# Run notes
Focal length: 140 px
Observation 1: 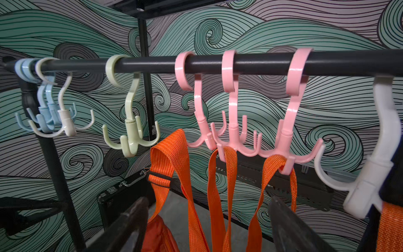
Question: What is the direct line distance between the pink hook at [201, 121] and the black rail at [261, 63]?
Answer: Straight line: 9.2 cm.

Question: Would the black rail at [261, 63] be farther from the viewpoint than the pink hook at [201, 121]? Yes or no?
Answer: No.

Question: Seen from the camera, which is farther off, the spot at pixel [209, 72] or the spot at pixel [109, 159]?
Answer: The spot at pixel [109, 159] is the farther one.

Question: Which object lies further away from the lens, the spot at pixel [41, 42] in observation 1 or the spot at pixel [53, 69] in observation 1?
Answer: The spot at pixel [41, 42] in observation 1 is deeper.

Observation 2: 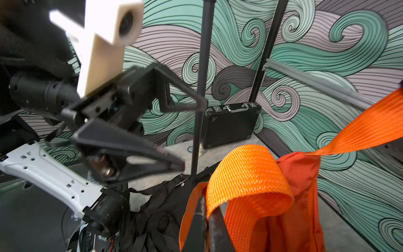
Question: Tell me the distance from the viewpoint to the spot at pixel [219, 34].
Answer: Somewhere near 59.7 cm.

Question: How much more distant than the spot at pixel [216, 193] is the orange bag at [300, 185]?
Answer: 16.0 cm more distance.

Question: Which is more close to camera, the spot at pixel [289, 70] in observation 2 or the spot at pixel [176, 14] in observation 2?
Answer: The spot at pixel [176, 14] in observation 2 is nearer the lens.

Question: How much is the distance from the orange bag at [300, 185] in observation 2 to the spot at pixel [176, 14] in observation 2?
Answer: Around 57.9 cm.

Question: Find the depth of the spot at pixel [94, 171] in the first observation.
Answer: Close to 69.3 cm.

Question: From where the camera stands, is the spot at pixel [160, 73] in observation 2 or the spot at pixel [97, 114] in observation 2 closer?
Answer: The spot at pixel [97, 114] in observation 2, by the look of it.

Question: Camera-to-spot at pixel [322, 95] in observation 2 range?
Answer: Approximately 57.4 cm.

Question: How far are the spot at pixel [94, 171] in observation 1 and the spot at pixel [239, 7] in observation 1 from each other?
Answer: They're about 93.6 cm apart.

